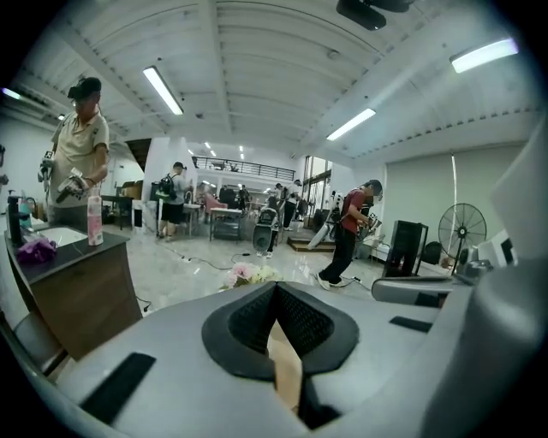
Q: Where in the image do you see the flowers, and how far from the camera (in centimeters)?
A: (249, 275), 41 centimetres
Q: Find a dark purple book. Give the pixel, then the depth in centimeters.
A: not in this picture
